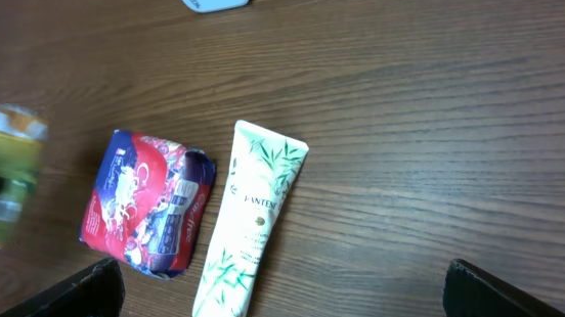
The depth of pixel (8, 79) is 57.6 cm.
Measured point to point, pixel (8, 79) and pixel (169, 283) are 50.0 cm apart.
Of pixel (165, 304) and pixel (102, 96), the shallower in depth is pixel (165, 304).
